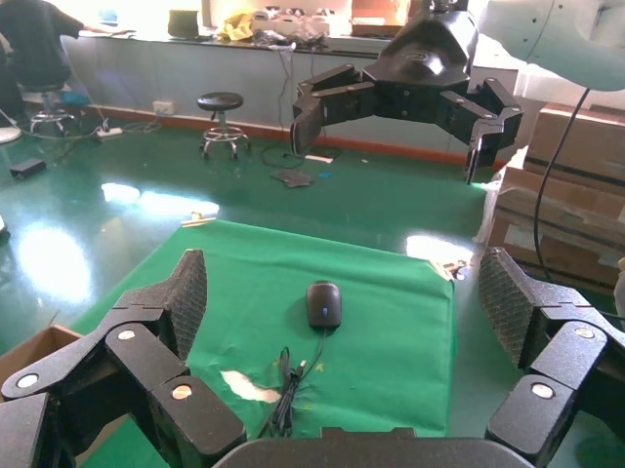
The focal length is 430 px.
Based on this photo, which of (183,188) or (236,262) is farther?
(183,188)

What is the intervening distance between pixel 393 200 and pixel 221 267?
6.618 feet

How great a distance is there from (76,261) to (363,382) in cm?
194.4

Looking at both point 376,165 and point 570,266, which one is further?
point 376,165

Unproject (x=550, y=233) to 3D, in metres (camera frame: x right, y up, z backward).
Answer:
(1.044, 0.002, -1.842)

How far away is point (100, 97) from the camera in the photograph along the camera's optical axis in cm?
397.8

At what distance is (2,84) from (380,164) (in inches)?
131.45

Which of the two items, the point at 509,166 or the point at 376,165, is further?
the point at 376,165

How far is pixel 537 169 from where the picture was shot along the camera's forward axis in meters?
1.757

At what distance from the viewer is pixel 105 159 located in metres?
3.155

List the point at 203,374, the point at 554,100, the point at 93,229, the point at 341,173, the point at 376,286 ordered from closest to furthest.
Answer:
the point at 203,374, the point at 376,286, the point at 554,100, the point at 93,229, the point at 341,173

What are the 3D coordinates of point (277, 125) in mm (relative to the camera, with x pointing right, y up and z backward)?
(-283, 895, -3511)

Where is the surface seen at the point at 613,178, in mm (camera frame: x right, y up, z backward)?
(1181, 216, -1640)

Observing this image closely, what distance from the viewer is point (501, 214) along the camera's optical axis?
1.927 meters

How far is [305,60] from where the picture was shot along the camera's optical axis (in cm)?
315.6

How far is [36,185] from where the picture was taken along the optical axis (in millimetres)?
2782

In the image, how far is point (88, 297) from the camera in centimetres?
188.6

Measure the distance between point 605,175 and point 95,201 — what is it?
2.676 metres

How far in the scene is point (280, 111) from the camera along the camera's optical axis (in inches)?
135.51

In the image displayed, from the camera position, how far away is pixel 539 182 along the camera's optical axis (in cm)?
177.5

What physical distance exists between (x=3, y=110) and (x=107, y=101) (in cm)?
88.2

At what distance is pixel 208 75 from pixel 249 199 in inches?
56.15

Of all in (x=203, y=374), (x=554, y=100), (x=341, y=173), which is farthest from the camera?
(x=341, y=173)
